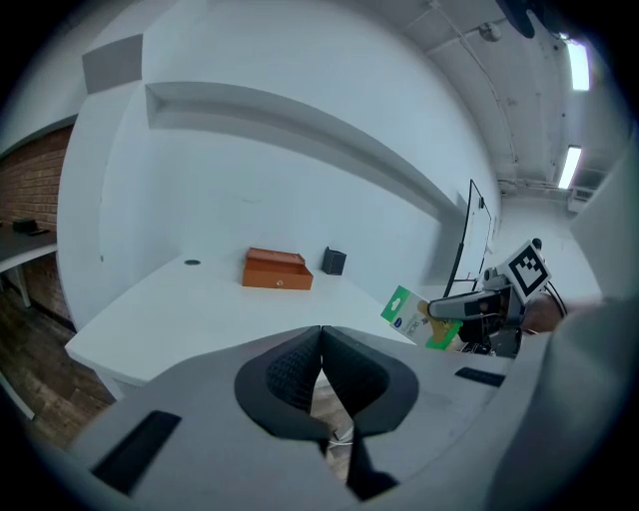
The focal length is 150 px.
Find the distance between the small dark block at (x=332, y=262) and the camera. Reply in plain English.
Close to 28.8 inches.
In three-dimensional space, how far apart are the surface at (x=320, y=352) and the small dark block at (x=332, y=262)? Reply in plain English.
Best guess: 25.0 inches.
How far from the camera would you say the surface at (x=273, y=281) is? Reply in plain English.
Estimated at 18.1 inches.
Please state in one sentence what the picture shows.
The picture shows a wide-angle view past a dark gripper towards a white table holding an orange-brown box and a small dark object, with another gripper device holding a green and white package on the right.
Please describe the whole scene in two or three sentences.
The photo shows a room with white walls, a brick section and dark wooden flooring on the left, and bright ceiling lights on the right. A white table against the wall holds an orange-brown box and a small dark object. The dark jaws of a gripper are in the foreground, while a second device bearing a black and white square marker holds a green and white package on the right.
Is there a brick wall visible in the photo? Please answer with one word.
Yes
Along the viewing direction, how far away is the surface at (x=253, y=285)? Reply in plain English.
About 17.2 inches from the camera.
